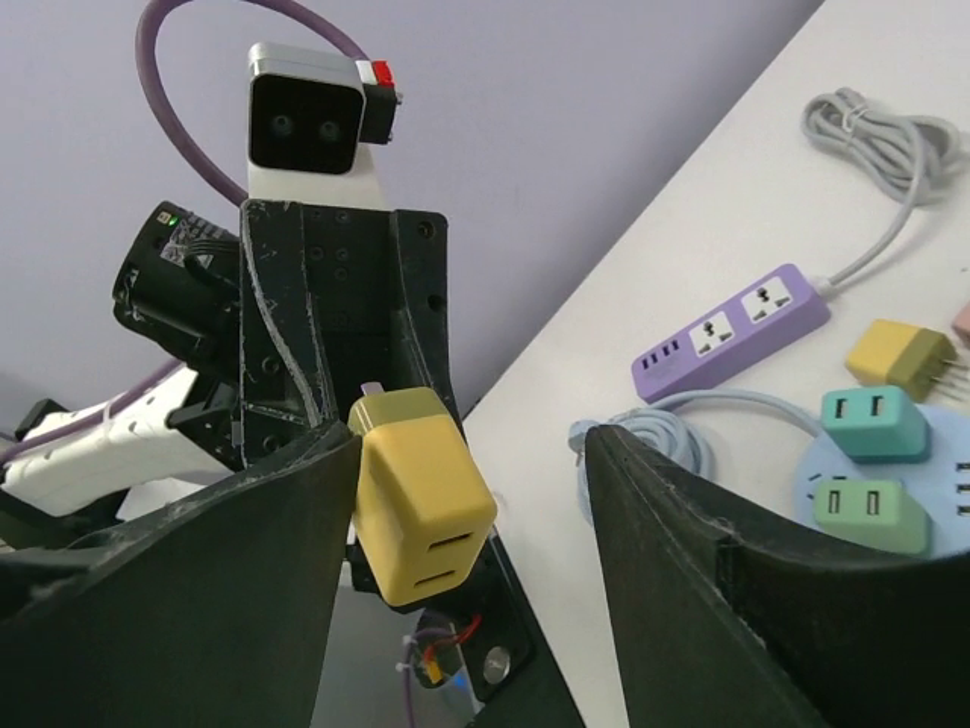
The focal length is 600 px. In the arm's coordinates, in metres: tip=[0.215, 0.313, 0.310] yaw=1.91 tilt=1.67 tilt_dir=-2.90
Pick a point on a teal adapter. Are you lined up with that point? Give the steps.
Teal adapter: at (875, 426)
Where the gripper would land if it went straight down: (915, 717)
Offset right in the image: about 0.061 m (measured parallel to the ground, though from here the point appears left of the landing spot)
Offset up in the image: about 0.107 m
Image right, in the arm's axes = (cos(yaw), sin(yaw)) = (cos(1.91), sin(1.91)) = (-0.333, 0.943)
Image up, in the arm's axes = (-sin(yaw), cos(yaw)) = (-0.943, -0.333)
Move = offset right * image right + offset up * image up = 0.061 * (-0.333, 0.943) + 0.107 * (-0.943, -0.333) = (-0.121, 0.022) m
New position = tip + move = (0.215, 0.313) + (-0.121, 0.022) = (0.094, 0.335) m
Distance to move = sqrt((-0.121)^2 + 0.022^2) = 0.123 m
Lined up (within 0.02 m)? 0.123 >= 0.02, so no
